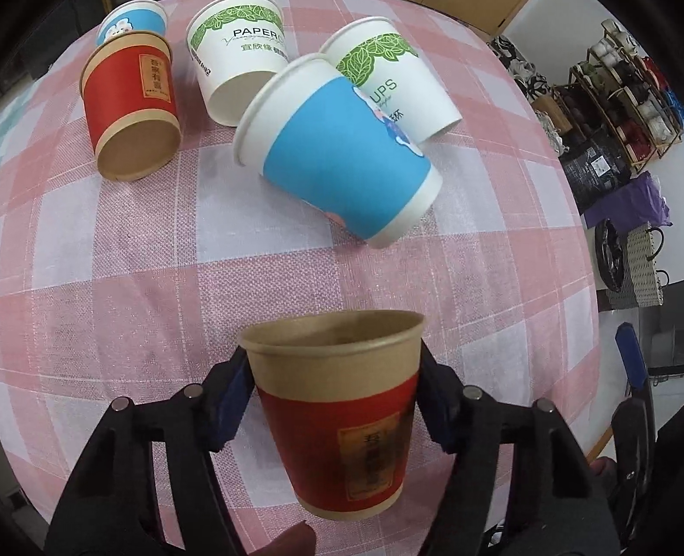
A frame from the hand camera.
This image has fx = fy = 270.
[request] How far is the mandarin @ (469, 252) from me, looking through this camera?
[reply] There isn't a mandarin in this view.
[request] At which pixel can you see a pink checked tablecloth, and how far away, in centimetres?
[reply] (121, 266), 10.7 cm
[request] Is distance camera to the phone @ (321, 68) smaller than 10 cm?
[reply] I can't spot any phone.
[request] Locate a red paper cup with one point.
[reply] (340, 414)
